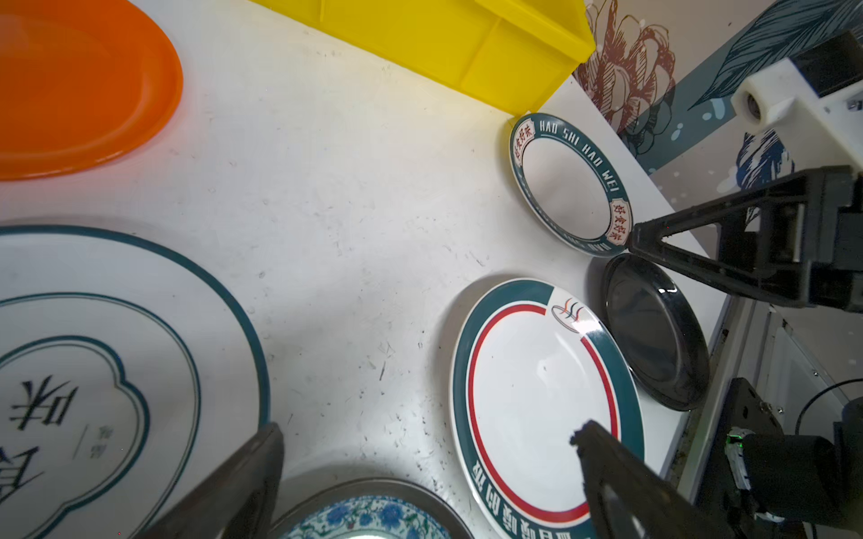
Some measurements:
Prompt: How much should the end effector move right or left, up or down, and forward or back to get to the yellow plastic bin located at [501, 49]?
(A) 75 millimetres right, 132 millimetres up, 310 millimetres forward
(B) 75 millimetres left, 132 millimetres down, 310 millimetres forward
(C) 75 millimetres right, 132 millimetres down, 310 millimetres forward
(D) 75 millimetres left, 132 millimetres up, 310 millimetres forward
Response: (A) 75 millimetres right, 132 millimetres up, 310 millimetres forward

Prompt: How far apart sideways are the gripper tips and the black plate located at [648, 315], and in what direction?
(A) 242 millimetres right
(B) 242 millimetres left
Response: (A) 242 millimetres right

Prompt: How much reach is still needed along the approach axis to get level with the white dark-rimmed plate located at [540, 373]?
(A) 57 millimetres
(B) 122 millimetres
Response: (B) 122 millimetres

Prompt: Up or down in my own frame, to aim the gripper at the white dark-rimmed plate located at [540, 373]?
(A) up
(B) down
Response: (B) down

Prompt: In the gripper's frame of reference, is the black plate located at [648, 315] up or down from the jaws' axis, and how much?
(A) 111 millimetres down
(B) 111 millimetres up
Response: (A) 111 millimetres down

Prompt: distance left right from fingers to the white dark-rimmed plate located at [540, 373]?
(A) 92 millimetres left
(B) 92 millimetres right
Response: (B) 92 millimetres right

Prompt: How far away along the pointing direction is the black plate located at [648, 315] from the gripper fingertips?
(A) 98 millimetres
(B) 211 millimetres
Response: (B) 211 millimetres

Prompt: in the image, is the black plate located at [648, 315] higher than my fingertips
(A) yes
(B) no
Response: (A) yes

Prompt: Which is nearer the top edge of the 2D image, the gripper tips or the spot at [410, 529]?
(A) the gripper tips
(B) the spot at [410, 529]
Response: (A) the gripper tips

